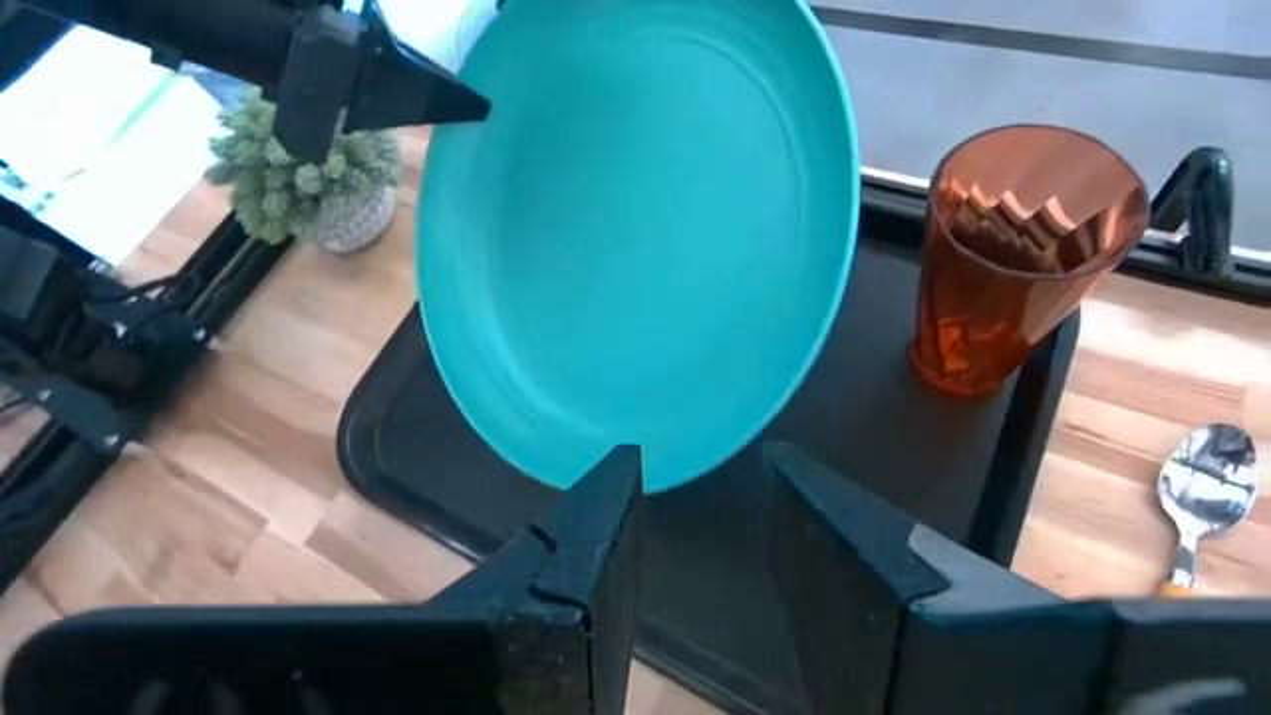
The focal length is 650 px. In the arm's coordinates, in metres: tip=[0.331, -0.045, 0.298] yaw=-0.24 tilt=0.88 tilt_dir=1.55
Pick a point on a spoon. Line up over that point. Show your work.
Spoon: at (1202, 487)
Spot straight below the gripper: (804, 635)
Error right in the image ≈ 0.226 m
Error up in the image ≈ 0.072 m
Image right, in the arm's axes = (cos(yaw), sin(yaw)) = (cos(-0.24), sin(-0.24)) = (0.971, -0.238)
Image up, in the arm's axes = (-sin(yaw), cos(yaw)) = (0.238, 0.971)
Move = error right × image right + error up × image up = 0.226 × (0.971, -0.238) + 0.072 × (0.238, 0.971) = (0.237, 0.016) m
Target = tip + move = (0.331, -0.045) + (0.237, 0.016) = (0.568, -0.029) m
Length of the move = √(0.237² + 0.016²) = 0.238 m
Lined up already (within 0.02 m)? 0.238 ≥ 0.02, so no
